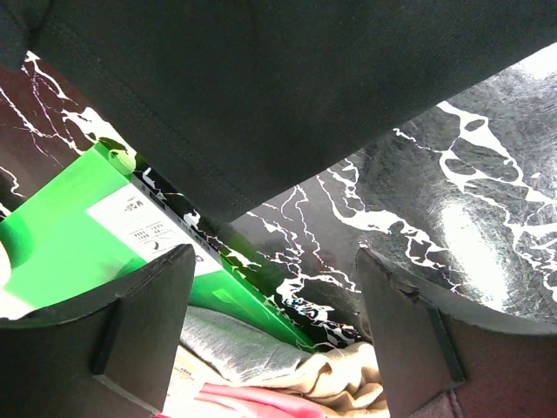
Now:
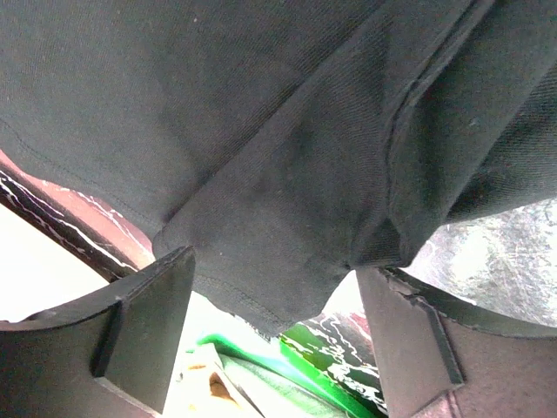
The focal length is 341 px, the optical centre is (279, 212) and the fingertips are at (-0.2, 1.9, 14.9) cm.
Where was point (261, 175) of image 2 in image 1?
out of view
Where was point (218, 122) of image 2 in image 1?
out of view
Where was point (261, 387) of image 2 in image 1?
[195, 325]
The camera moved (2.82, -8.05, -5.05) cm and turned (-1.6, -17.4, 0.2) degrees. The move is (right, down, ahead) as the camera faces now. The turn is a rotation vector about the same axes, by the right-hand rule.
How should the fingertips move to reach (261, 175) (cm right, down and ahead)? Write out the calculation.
Same point in image 1: out of view, so can't triangulate
Estimated depth ≈ 13.4 cm
Right of the camera = (x − centre x) × depth ÷ focal length = (261 − 279) × 13.4 ÷ 341 = -0.7 cm
Down from the camera = (y − centre y) × depth ÷ focal length = (175 − 212) × 13.4 ÷ 341 = -1.5 cm
From the fingertips = (right, down, depth) − fingertips = (-0.7, -1.5, 13.4) − (-0.2, 1.9, 14.9) = (-0.5, -3.4, -1.5) cm
Is that point where the fingertips would close? no
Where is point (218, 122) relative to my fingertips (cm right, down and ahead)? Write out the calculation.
Same point in image 1: out of view, so can't triangulate
Estimated depth ≈ 13.2 cm
Right of the camera = (x − centre x) × depth ÷ focal length = (218 − 279) × 13.2 ÷ 341 = -2.4 cm
Down from the camera = (y − centre y) × depth ÷ focal length = (122 − 212) × 13.2 ÷ 341 = -3.5 cm
From the fingertips = (right, down, depth) − fingertips = (-2.4, -3.5, 13.2) − (-0.2, 1.9, 14.9) = (-2.2, -5.4, -1.7) cm
Is that point where the fingertips would close? no
